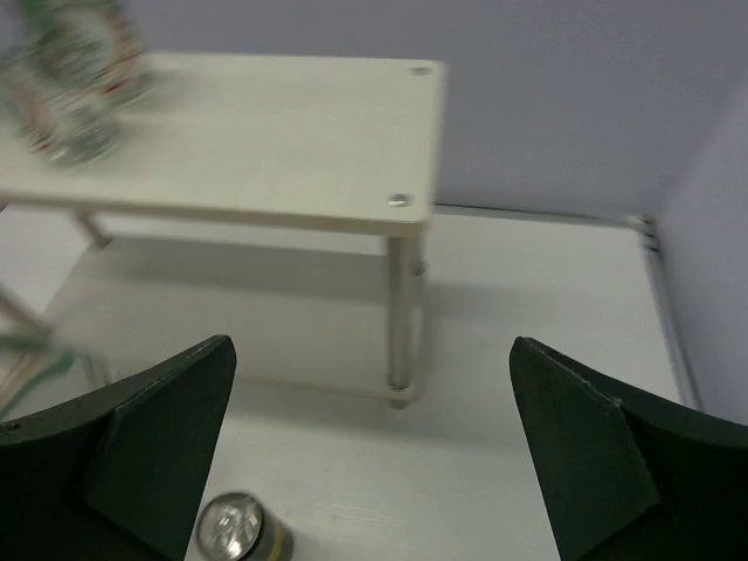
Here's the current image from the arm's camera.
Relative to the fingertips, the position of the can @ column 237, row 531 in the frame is lower.
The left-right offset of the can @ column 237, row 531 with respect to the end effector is 4.2 in left.
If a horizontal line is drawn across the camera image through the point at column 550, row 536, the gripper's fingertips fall above it.
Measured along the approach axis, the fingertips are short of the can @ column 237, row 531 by 0.2 in.
